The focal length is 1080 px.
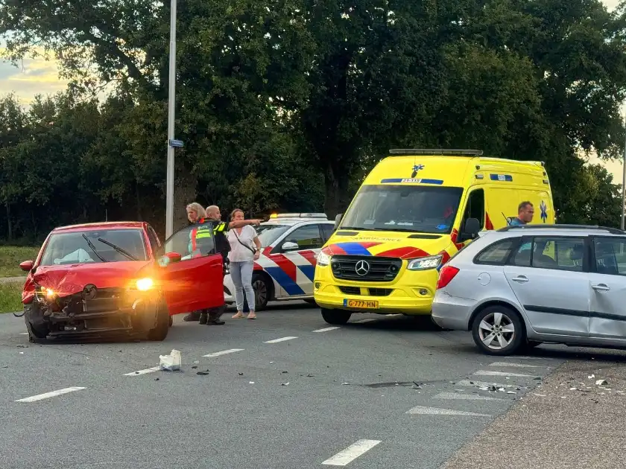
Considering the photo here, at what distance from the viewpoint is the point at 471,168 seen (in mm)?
16307

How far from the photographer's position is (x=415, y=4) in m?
37.8

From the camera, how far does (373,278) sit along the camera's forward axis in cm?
1496

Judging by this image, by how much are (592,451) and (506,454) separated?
1.94 ft

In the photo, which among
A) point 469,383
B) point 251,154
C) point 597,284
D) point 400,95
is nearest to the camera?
point 469,383

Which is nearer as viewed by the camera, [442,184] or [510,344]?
[510,344]

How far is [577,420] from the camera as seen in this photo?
26.7ft

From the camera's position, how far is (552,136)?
4699 centimetres

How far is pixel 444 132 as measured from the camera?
42357 mm

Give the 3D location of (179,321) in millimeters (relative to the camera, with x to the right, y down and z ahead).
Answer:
(-2099, 1364, 17020)

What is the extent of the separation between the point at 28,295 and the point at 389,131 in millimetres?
27841

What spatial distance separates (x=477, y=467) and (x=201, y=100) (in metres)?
24.6

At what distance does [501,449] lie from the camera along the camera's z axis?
23.1 feet

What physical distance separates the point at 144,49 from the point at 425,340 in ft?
61.1

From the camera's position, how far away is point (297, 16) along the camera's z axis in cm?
3405

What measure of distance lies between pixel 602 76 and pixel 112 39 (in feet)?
80.3

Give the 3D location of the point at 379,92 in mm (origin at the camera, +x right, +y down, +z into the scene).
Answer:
(2366, -5037, 38155)

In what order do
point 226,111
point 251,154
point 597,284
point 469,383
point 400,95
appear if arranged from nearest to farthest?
1. point 469,383
2. point 597,284
3. point 226,111
4. point 400,95
5. point 251,154

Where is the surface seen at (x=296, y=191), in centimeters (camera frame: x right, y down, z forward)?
(-97, -260, 6540)

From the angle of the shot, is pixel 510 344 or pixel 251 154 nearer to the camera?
pixel 510 344

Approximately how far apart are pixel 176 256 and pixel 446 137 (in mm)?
29152

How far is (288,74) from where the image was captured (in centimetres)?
3278

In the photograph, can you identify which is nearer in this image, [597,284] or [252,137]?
[597,284]
